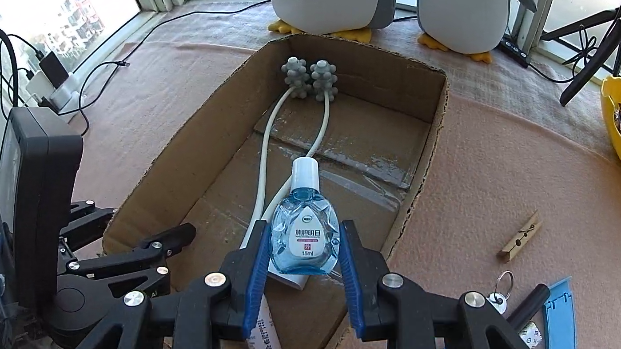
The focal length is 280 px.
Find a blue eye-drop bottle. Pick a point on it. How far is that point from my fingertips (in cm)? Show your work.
Where the fingertips would meet: pixel (306, 234), depth: about 12.9 cm
Blue eye-drop bottle: pixel (305, 226), depth: about 11.2 cm
Forward = object depth - fingertip depth = 11.2 - 12.9 = -1.7 cm
Right of the fingertips: about 0.0 cm
Down from the fingertips: about -0.8 cm
Distance = sqrt(forward^2 + right^2 + down^2) = sqrt((-1.7)^2 + 0.0^2 + (-0.8)^2) = 1.9 cm
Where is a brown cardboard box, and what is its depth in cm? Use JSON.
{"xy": [374, 154], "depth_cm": 22.7}
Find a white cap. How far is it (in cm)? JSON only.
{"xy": [305, 168], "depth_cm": 13.0}
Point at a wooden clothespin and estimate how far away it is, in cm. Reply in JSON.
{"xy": [530, 228], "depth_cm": 16.0}
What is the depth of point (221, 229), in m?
0.211
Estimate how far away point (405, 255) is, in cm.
18.4
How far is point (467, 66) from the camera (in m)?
0.285
